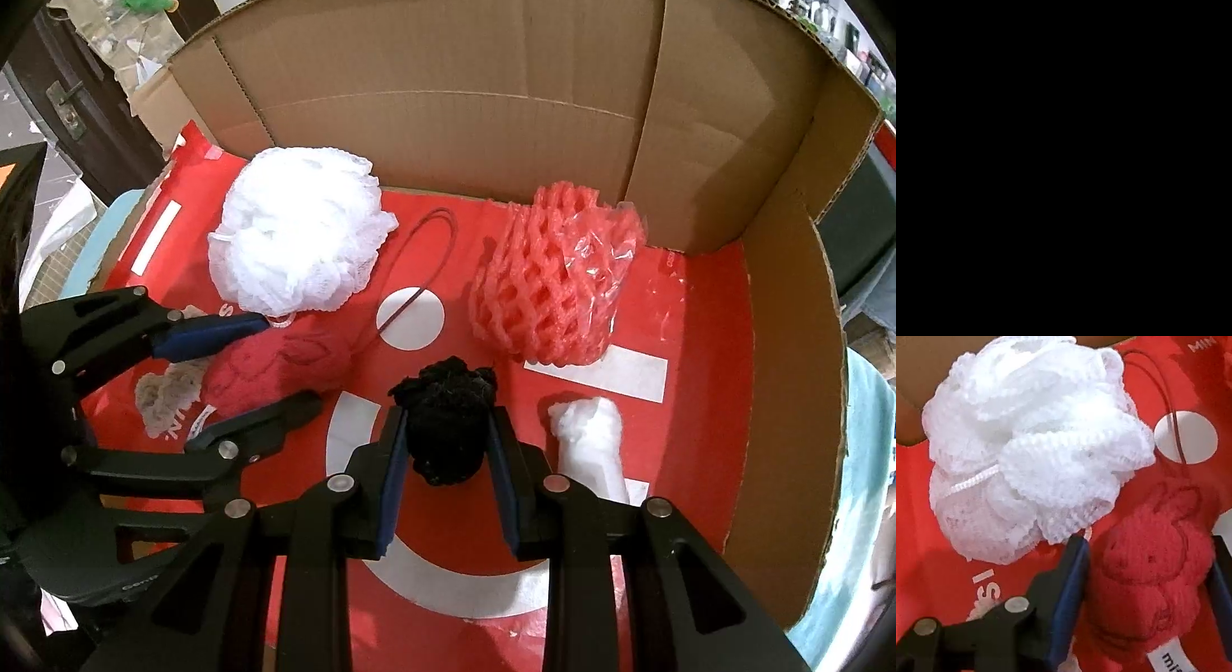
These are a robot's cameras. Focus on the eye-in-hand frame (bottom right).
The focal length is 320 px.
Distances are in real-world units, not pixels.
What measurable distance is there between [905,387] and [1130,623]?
15.6 cm

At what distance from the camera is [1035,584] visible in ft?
0.318

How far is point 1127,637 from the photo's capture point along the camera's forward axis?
92mm

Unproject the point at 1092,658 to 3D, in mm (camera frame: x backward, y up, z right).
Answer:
(-123, -64, 8)

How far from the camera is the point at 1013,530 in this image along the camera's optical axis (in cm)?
11.7

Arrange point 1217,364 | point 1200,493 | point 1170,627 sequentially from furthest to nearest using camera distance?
1. point 1217,364
2. point 1200,493
3. point 1170,627

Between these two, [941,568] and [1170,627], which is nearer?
[1170,627]

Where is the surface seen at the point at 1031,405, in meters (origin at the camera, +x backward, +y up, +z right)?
(-0.099, 0.030, -0.011)

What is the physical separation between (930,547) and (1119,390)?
0.124 m

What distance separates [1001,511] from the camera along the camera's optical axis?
113 mm

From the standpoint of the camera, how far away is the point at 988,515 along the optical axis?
11.5 cm

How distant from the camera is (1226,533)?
0.123m

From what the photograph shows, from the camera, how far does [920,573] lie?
0.155 metres

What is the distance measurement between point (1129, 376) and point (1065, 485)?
93 mm

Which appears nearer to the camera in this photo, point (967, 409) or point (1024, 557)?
point (967, 409)

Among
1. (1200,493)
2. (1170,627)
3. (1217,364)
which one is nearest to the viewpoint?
(1170,627)

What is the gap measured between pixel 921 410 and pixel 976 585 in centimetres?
10.1

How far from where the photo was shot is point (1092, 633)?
103 mm

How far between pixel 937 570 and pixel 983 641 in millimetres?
96

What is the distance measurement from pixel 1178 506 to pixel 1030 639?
0.067 meters

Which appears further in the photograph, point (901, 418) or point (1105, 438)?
point (901, 418)

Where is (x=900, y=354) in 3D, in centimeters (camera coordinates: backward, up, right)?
(-13.5, 6.9, -8.7)

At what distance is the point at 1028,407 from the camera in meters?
0.099
